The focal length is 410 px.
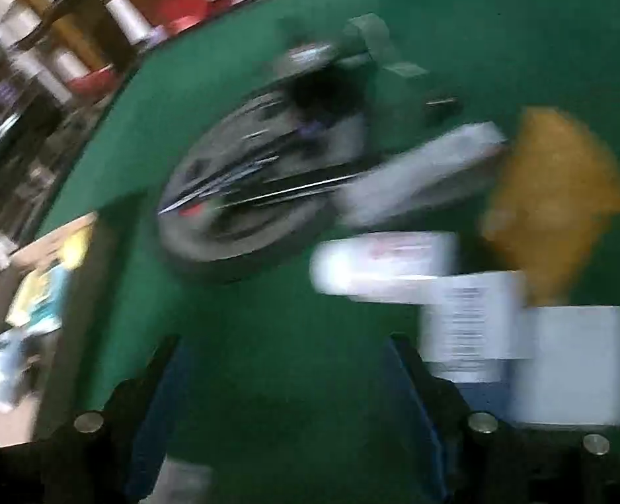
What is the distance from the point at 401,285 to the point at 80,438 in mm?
137

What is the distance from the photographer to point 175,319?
27.0 cm

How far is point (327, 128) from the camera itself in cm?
29.9

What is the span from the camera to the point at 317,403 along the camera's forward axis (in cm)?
19.3

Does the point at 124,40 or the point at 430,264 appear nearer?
the point at 430,264

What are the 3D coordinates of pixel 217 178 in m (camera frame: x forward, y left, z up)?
(0.327, 0.076, 0.060)

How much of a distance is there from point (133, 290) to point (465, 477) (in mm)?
300

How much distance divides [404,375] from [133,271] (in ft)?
0.942

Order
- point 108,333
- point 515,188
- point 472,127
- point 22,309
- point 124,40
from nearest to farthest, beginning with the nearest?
point 515,188 < point 472,127 < point 108,333 < point 22,309 < point 124,40

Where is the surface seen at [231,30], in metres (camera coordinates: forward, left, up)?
(0.541, 0.114, 0.333)

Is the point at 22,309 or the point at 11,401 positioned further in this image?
the point at 22,309

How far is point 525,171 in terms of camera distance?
0.510 feet

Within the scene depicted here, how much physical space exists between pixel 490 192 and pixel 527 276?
2.59 inches

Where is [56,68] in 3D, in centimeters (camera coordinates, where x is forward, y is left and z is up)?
(237.0, 185.8, 136.0)

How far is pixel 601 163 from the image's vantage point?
0.116 m

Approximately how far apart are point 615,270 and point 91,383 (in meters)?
0.351

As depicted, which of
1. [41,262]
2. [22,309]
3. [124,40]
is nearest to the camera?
[22,309]

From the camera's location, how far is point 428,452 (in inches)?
3.00

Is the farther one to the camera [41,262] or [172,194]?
[41,262]

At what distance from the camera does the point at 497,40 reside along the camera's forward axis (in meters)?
0.272

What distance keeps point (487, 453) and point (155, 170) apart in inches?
16.10

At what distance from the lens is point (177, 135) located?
0.423 metres

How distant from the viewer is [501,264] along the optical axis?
0.186 m
